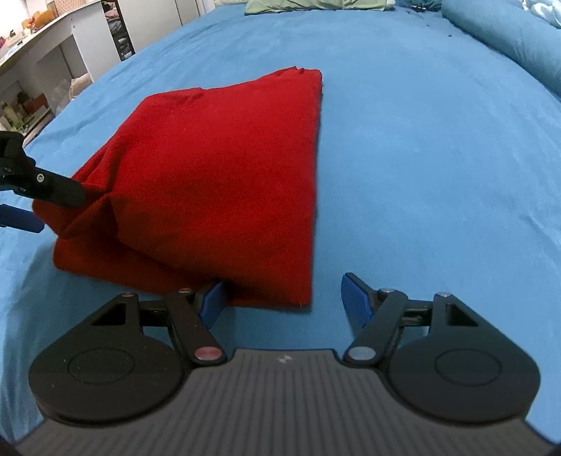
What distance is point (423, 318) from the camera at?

Around 8.3 cm.

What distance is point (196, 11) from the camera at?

Around 114.1 cm.

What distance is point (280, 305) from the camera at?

Around 14.6 cm.

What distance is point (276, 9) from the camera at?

Around 82.5 cm.

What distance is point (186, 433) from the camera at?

Around 3.4 cm.

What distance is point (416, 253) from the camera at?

Around 15.5 cm.

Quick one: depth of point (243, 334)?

Around 13.8 cm.

